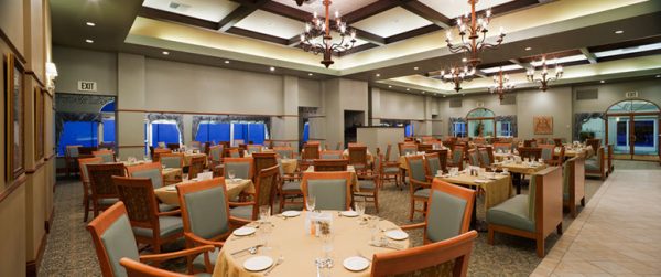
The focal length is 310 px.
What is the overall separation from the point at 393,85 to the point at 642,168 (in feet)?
30.3

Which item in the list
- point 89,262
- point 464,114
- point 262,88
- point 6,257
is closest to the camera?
point 6,257

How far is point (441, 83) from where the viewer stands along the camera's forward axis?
1641 centimetres

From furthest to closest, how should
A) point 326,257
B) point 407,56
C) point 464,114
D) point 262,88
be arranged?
1. point 464,114
2. point 262,88
3. point 407,56
4. point 326,257

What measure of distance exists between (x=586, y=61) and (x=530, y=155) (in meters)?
7.44

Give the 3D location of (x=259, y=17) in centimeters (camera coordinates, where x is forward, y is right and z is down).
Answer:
(746, -172, -294)

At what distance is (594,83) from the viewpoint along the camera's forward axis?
13.6m

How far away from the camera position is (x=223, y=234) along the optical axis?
2.65 metres

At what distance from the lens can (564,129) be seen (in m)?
14.6

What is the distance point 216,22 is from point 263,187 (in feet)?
19.6

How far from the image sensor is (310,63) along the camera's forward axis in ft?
35.6

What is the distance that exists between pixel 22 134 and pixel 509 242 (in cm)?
518

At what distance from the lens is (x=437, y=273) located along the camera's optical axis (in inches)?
45.0

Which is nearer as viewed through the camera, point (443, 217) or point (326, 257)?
point (326, 257)

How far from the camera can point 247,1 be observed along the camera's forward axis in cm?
612

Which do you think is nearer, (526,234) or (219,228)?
(219,228)

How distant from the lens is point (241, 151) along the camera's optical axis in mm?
7797

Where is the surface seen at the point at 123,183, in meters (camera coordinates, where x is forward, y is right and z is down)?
(2.85, -1.91, 0.42)

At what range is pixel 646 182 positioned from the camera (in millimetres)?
7758

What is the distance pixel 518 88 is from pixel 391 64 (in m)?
9.24

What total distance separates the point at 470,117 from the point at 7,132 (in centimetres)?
1925

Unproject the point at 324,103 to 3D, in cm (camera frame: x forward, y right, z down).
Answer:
(1258, -25, -144)

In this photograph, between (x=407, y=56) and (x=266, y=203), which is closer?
(x=266, y=203)
